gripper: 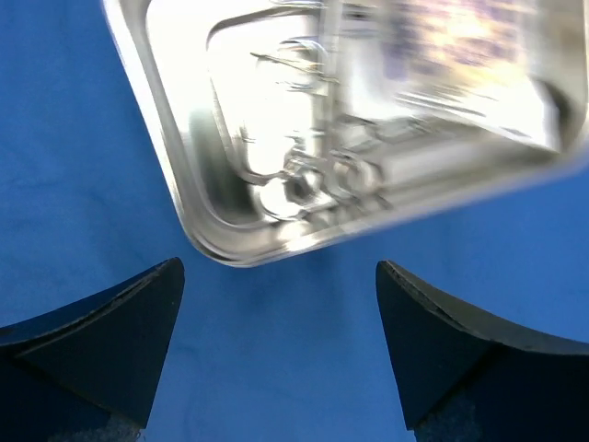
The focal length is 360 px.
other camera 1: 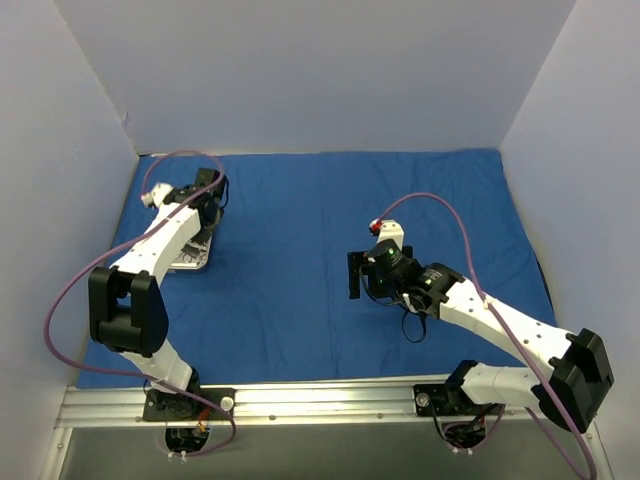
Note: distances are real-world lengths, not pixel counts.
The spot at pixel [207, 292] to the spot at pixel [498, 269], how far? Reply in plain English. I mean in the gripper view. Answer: Between the spot at pixel [207, 292] and the spot at pixel [498, 269], the distance is 0.216m.
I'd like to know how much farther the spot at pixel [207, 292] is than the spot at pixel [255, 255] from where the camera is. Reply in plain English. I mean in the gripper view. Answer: Seen from the camera, the spot at pixel [207, 292] lies further off than the spot at pixel [255, 255] by about 0.044m.
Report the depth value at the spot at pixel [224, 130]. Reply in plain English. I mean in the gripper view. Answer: The depth of the spot at pixel [224, 130] is 0.219m.
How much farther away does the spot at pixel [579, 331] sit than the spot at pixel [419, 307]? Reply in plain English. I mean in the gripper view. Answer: The depth of the spot at pixel [579, 331] minus the depth of the spot at pixel [419, 307] comes out to 0.199m.
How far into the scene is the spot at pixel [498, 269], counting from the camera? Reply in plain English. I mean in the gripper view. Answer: Measured from the camera, the spot at pixel [498, 269] is 0.273m away.
